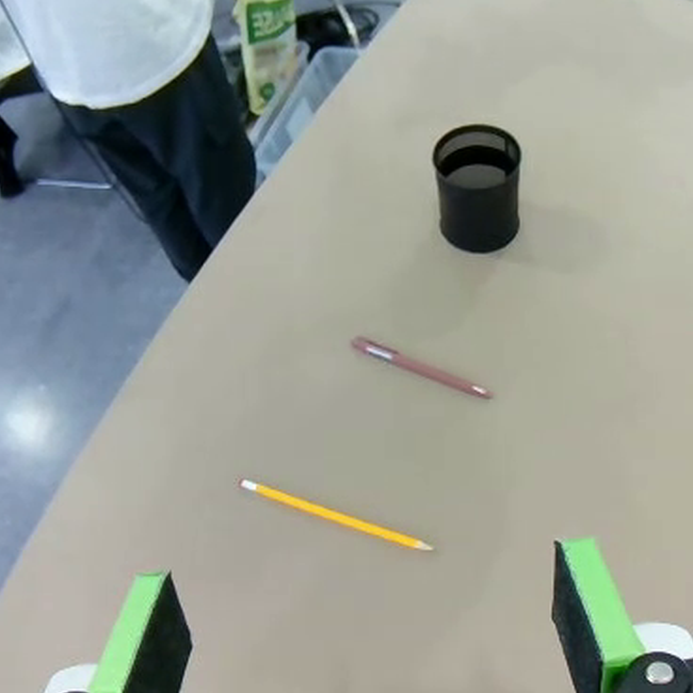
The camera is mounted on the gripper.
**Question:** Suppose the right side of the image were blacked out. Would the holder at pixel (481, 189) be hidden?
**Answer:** Yes.

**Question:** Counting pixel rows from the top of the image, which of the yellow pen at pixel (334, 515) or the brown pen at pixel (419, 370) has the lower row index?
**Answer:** The brown pen.

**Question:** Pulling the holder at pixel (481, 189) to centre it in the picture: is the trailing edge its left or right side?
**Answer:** Right.

